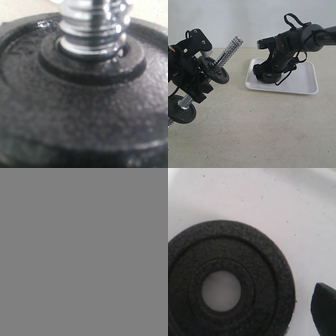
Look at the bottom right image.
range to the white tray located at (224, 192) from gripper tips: 3 inches
